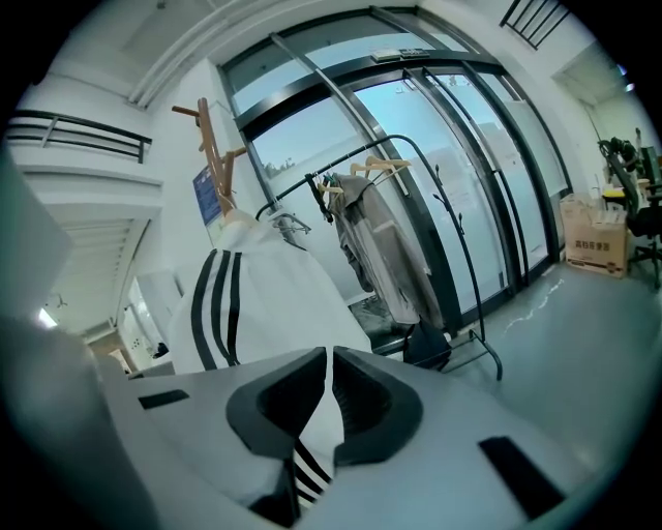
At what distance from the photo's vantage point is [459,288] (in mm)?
1091

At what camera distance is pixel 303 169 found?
1158mm

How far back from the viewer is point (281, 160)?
1174 millimetres

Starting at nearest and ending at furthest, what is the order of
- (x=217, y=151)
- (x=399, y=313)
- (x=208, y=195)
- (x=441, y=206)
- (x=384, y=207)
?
(x=217, y=151), (x=384, y=207), (x=399, y=313), (x=208, y=195), (x=441, y=206)

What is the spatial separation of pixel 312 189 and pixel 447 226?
104.4 centimetres

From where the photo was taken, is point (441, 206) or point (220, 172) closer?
point (220, 172)

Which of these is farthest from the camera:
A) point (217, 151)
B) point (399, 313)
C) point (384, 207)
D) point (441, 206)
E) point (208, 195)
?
point (441, 206)

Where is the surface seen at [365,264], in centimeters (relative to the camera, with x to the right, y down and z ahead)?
(19.5, -2.1, 86.8)

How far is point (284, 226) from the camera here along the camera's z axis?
2.737ft

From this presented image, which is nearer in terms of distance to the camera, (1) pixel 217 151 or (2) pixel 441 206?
(1) pixel 217 151

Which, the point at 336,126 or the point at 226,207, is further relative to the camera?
the point at 336,126

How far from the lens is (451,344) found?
1067 mm

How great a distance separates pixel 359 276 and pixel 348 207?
1.592ft

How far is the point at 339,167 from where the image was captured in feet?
3.541

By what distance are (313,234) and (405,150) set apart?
1006 millimetres

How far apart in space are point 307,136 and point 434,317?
1.593 m

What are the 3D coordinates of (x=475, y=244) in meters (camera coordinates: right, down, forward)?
(1.195, -0.195, 1.019)

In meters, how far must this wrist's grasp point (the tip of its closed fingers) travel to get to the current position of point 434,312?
0.660

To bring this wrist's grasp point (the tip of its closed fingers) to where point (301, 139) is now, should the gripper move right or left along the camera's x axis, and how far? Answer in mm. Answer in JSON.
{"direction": "left", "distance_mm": 249}

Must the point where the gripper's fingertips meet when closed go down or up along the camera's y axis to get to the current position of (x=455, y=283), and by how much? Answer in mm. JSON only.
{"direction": "down", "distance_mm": 69}

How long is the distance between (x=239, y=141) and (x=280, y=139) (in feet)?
1.209

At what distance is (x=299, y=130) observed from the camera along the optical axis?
1116mm

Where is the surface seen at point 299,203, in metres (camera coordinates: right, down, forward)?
(-0.252, -0.519, 1.185)

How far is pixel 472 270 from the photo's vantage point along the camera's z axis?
697mm

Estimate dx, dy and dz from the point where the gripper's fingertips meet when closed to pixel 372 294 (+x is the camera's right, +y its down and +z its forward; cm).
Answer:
(34.4, 15.8, 112.0)

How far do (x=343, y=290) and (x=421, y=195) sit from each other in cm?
96.3

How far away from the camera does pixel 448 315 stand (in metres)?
1.127
